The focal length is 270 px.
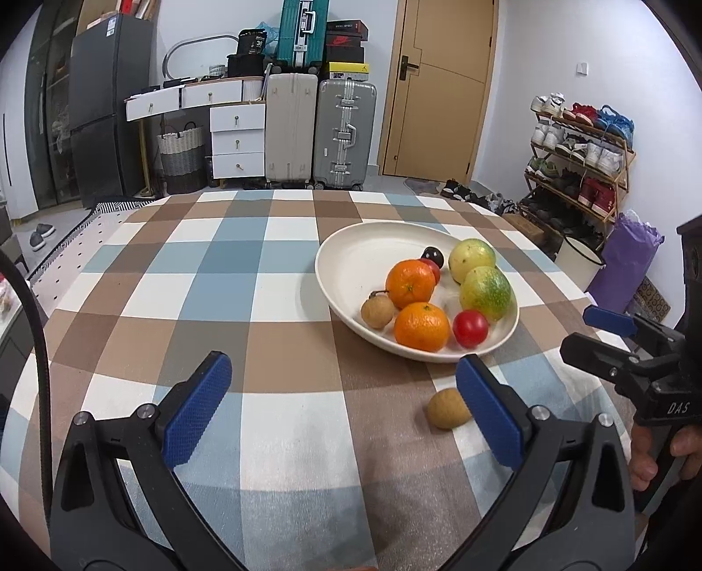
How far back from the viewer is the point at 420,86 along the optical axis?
2311 millimetres

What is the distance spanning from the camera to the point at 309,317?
260mm

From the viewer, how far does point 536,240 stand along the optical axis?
1.537m

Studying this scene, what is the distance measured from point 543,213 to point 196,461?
86.15 inches

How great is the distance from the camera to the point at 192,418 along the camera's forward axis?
70 mm

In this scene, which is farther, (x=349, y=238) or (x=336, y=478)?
(x=349, y=238)

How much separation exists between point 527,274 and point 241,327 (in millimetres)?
431

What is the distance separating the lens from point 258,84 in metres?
1.680

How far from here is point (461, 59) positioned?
6.905ft

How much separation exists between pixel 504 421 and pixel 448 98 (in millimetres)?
3299

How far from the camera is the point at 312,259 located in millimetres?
343

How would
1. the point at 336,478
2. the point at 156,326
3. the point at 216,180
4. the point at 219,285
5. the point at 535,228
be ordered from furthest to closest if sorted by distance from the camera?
1. the point at 216,180
2. the point at 535,228
3. the point at 219,285
4. the point at 156,326
5. the point at 336,478

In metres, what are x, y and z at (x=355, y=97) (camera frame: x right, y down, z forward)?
(0.095, -1.427, 1.833)

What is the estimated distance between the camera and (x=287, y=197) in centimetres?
50.5

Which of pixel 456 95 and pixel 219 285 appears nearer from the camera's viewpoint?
pixel 219 285

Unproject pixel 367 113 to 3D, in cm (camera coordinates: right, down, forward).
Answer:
(19.7, -132.1, 192.6)

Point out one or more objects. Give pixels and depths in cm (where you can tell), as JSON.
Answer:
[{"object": "dark cherry", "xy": [432, 256]}, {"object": "shoe rack", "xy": [579, 154]}, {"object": "checked tablecloth", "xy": [246, 308], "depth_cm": 25.9}, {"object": "brown longan", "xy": [377, 311], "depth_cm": 23.6}, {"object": "cream bowl", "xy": [351, 259], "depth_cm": 33.3}, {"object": "loose longan", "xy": [448, 409], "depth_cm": 16.3}]

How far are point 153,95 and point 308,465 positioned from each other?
2.433 m
